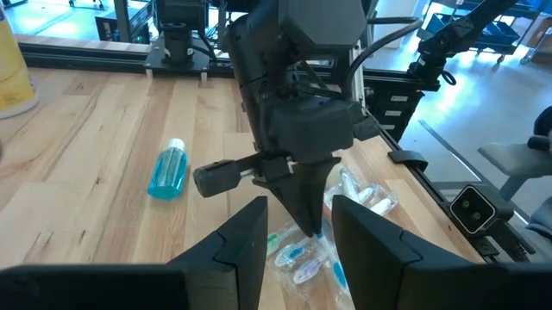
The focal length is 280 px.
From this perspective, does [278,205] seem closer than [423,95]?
Yes

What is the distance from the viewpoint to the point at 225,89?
0.56 metres

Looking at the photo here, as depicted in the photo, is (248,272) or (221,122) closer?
(248,272)

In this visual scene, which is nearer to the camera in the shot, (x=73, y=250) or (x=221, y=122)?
(x=73, y=250)

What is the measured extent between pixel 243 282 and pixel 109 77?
0.59 m

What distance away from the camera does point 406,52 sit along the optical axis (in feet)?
12.53

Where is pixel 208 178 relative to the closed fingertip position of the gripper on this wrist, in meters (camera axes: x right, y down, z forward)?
(-0.064, -0.003, 0.108)

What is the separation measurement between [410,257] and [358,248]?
0.02 meters

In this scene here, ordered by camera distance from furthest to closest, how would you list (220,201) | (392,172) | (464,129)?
(464,129), (392,172), (220,201)

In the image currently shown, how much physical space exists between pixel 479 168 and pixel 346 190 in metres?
2.19

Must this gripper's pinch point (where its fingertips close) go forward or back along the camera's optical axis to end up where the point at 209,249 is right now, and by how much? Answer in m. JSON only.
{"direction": "back", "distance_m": 0.045}

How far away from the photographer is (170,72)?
562mm

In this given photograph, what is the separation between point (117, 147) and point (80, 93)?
0.598 feet

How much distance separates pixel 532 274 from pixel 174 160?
340mm

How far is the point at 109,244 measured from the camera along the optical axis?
0.26 metres

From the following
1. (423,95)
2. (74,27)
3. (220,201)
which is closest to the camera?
(220,201)

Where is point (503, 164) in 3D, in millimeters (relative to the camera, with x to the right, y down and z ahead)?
(505, 15, 618)

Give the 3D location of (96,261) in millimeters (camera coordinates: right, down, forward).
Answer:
(-161, 92, 245)

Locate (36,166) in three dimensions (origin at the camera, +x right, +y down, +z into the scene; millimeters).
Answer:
(-282, 11, 323)

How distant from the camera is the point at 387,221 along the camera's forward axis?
81 mm

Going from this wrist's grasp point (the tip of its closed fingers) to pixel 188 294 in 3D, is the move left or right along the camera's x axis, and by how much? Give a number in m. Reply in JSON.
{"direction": "left", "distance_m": 0.021}

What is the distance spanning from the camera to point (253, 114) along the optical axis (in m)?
0.25

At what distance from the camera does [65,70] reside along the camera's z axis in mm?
529

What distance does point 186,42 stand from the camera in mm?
551

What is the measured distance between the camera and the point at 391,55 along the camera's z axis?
3.61 metres

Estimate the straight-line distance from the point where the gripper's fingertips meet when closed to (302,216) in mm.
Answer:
160

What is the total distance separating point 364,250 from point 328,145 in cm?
13.0
